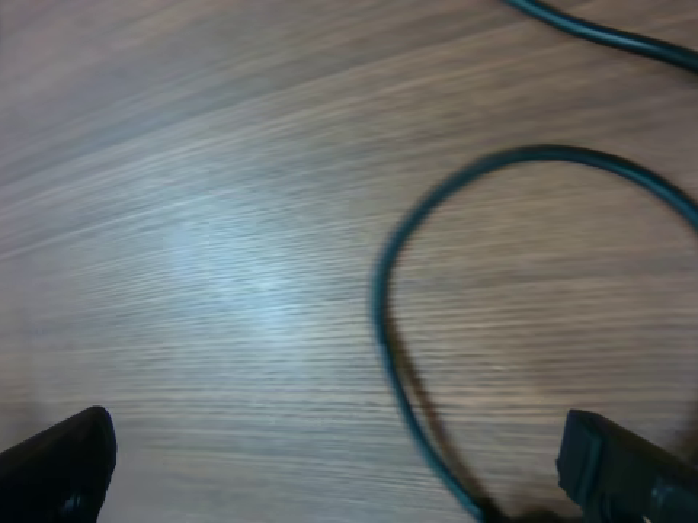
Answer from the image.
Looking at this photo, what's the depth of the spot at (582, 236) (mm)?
about 170 millimetres
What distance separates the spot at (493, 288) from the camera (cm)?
about 18.1 centimetres
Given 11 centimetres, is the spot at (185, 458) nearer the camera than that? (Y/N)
N
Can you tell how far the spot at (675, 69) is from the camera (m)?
about 0.161 metres
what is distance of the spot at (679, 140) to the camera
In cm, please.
about 16.0 centimetres
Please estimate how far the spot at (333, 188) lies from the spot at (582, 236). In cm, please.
about 10.2 centimetres
